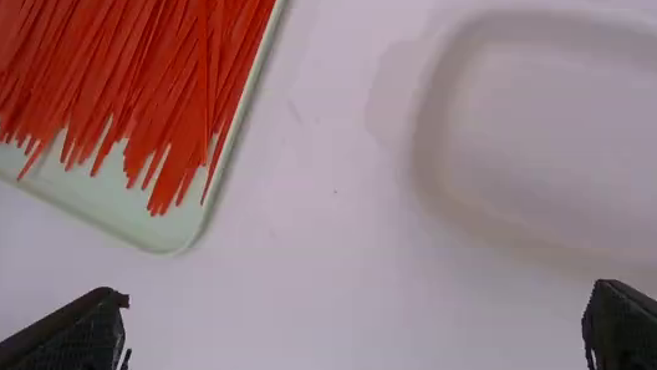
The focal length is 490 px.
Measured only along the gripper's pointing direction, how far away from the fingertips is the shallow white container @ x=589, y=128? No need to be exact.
Close to 19 centimeters.
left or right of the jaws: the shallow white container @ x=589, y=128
Easy: right.
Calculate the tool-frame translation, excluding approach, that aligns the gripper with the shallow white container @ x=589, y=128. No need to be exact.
Go 14 centimeters to the right and 5 centimeters down.
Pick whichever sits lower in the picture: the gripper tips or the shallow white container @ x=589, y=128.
The gripper tips are lower in the picture.
